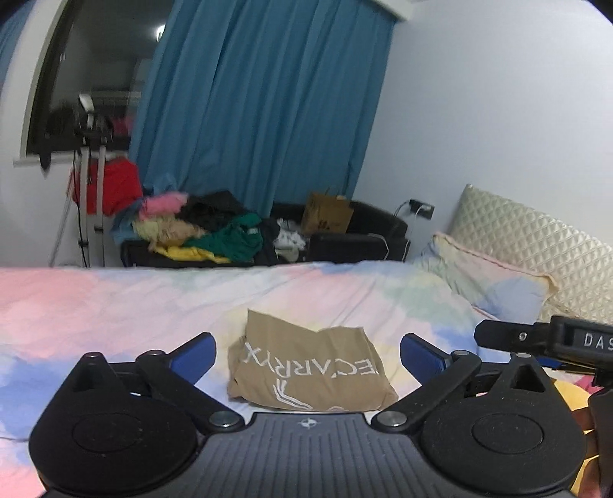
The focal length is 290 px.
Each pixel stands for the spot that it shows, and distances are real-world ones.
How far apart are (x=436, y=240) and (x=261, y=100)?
51.14 inches

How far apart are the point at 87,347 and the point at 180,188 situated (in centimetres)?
129.9

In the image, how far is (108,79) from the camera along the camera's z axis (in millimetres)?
1078

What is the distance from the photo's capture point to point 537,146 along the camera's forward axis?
98.1 cm

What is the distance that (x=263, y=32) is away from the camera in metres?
1.271

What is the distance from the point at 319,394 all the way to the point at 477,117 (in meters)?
1.629

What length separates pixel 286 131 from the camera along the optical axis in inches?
64.91

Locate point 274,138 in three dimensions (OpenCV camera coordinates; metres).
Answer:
(-0.220, -0.795, 1.667)

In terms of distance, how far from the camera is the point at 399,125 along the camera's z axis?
173.1 cm

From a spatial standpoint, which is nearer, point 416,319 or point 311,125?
point 416,319

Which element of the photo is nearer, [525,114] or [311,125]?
[525,114]

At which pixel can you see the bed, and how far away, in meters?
(115, 303), 0.499 meters

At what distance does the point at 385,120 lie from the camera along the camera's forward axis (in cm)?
183.1

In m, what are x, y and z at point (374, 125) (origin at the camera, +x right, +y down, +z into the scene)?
(0.490, -1.050, 1.918)

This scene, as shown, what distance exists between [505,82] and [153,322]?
73.98 inches

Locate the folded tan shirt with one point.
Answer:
(310, 370)

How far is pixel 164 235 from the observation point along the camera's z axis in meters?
1.189

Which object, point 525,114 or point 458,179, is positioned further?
point 458,179

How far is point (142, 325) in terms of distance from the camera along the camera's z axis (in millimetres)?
480
